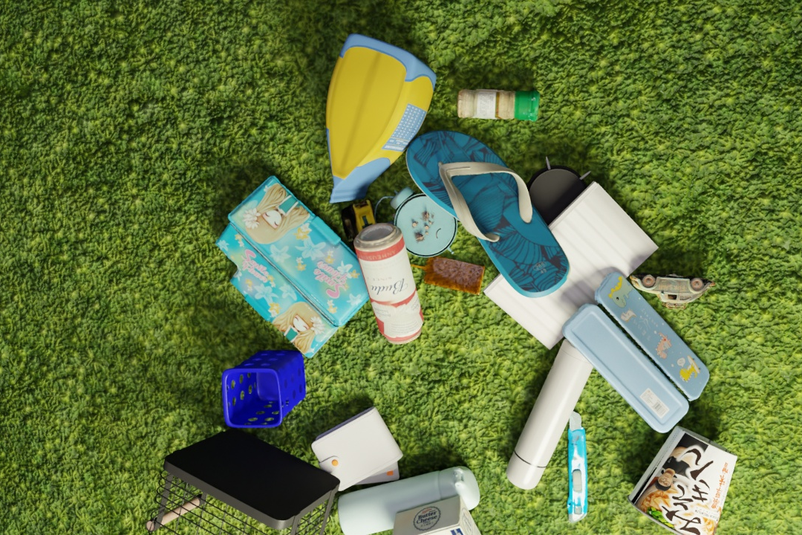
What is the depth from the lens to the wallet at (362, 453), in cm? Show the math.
Edges: (322, 469), (390, 432)
Actual span across the view ≈ 11.8 cm
Apparent span = √((390 - 322)² + (469 - 432)²) = 77 px
Focal length ≈ 680 px
Distance = focal length × actual span / apparent span = 680 × 11.8 / 77 = 104.2 cm
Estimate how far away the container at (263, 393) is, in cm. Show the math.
Edges: (222, 388), (305, 388)
Actual span across the view ≈ 12.2 cm
Apparent span = 305 - 222 = 83 px
Distance = focal length × actual span / apparent span = 680 × 12.2 / 83 = 100.0 cm
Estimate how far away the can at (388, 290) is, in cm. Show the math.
Edges: (373, 224), (407, 343)
Actual span across the view ≈ 17.2 cm
Apparent span = √((407 - 373)² + (343 - 224)²) = 124 px
Distance = focal length × actual span / apparent span = 680 × 17.2 / 124 = 94.3 cm
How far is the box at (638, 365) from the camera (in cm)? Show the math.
Edges: (584, 305), (687, 412)
Actual span across the view ≈ 20.3 cm
Apparent span = √((687 - 584)² + (412 - 305)²) = 149 px
Distance = focal length × actual span / apparent span = 680 × 20.3 / 149 = 92.6 cm
